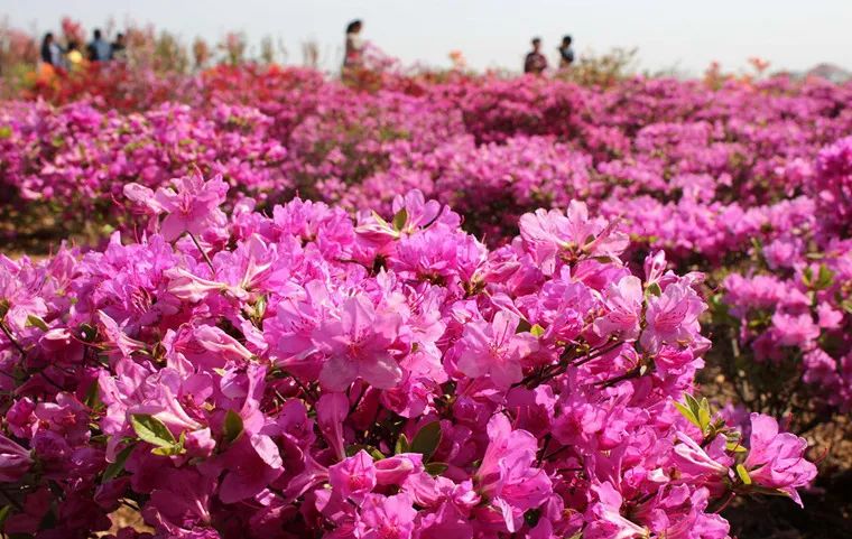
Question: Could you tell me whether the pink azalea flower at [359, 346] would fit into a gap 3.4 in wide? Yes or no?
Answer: Yes.

